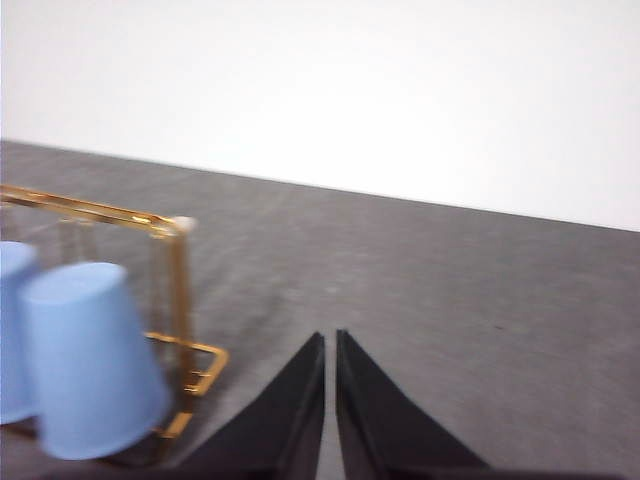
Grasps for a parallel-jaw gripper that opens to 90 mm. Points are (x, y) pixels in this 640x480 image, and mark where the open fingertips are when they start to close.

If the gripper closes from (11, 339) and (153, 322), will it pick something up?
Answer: Yes

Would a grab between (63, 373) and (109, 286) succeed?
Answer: No

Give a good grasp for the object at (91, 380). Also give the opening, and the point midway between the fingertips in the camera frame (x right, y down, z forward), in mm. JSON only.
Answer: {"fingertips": [[11, 341], [147, 332]], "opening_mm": 79, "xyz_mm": [-153, 61, 279]}

